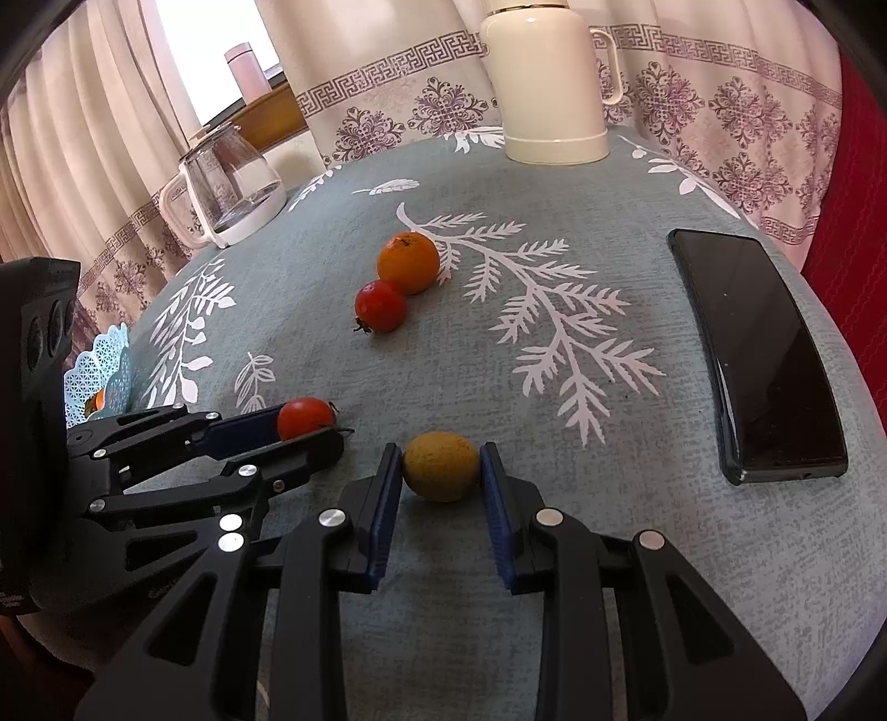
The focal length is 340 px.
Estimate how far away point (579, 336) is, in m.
0.152
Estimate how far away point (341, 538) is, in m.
0.071
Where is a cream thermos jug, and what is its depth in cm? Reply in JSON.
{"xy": [550, 84], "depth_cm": 23.5}
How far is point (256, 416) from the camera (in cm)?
14.5
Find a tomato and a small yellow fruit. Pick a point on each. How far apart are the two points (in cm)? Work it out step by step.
Tomato: pixel (304, 416), depth: about 14.3 cm
Small yellow fruit: pixel (439, 470), depth: about 11.0 cm
Offset across the image: about 6.2 cm
Depth offset = 14.3 - 11.0 = 3.3 cm
Total distance = sqrt(offset across the image^2 + depth offset^2) = sqrt(6.2^2 + 3.3^2) = 7.0 cm
